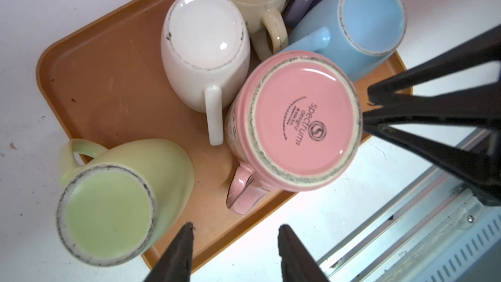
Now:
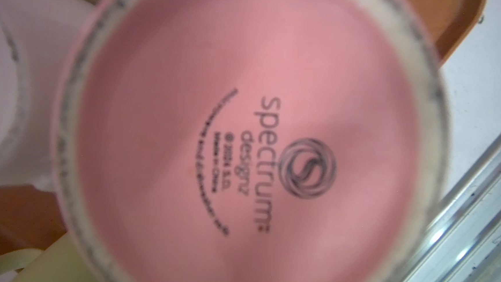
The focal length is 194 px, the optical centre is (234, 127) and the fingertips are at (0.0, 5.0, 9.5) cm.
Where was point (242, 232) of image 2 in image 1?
[291, 141]
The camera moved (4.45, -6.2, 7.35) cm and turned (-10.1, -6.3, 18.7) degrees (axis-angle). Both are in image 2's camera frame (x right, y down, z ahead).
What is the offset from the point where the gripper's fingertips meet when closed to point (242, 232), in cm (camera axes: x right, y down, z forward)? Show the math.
In image 1: (291, 141)
Lens distortion: small
With the camera's turn undone = (291, 141) rotated by (10.1, 6.3, -18.7) degrees = (311, 83)
Parallax in y = 83 - 232 = -149 px
Pixels from centre = 83 - 127 = -44 px
Depth = (focal length * move down - pixels from centre * move ahead) / parallax = (194 * (-6.2) - (-44) * 7.35) / (-149) = (-1202.8 - (-323.4)) / (-149) = -879.4 / (-149) = 5.9 cm
Right of the camera ≈ 0.2 cm
Down from the camera ≈ 3.0 cm
From the fingertips = (right, down, depth) - fingertips = (0.2, 3.0, 5.9) - (0.0, 5.0, 9.5) = (0.2, -2.0, -3.6) cm
Between the fingers? no
